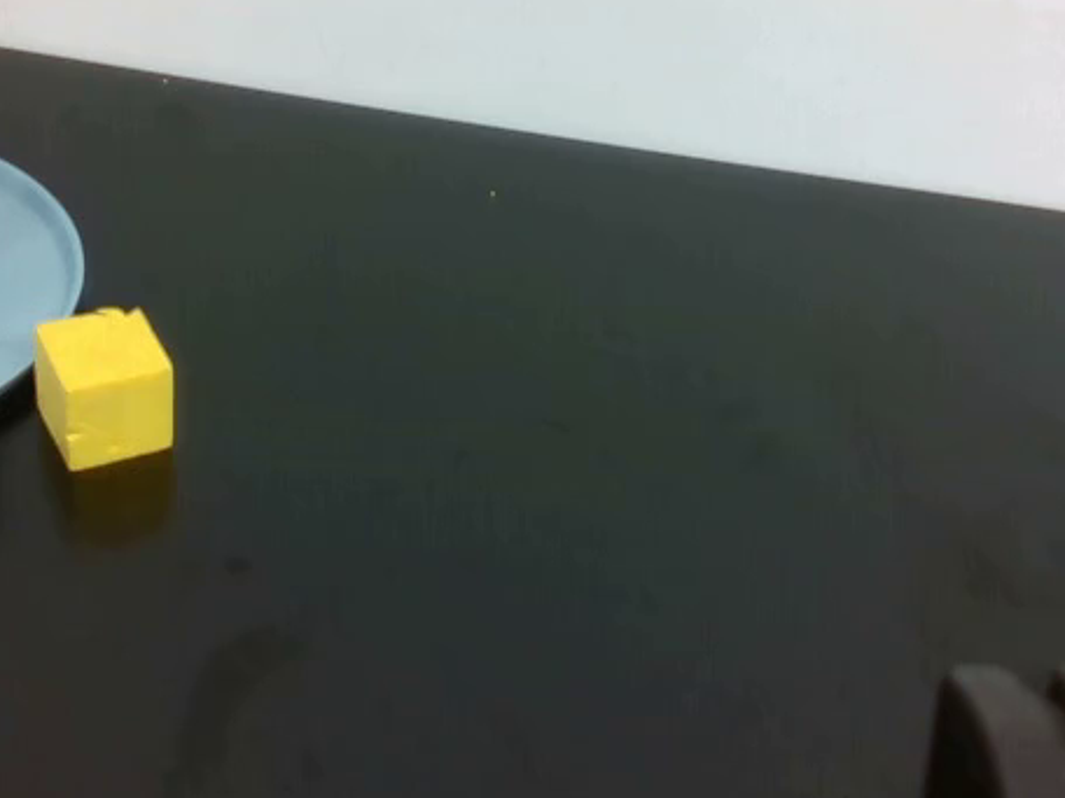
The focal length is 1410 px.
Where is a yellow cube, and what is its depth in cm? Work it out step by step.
Position in the image: (106, 390)
Endpoints: (88, 314), (123, 461)
Size in pixels = √((123 − 88)² + (461 − 314)²) = 151 px
Real size ≈ 3.8 cm
Distance = focal length × real size / size in pixels = 1410 × 3.8 / 151 = 35.5 cm
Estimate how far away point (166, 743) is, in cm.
28.5
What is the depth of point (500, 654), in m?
0.315
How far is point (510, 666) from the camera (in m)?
0.313
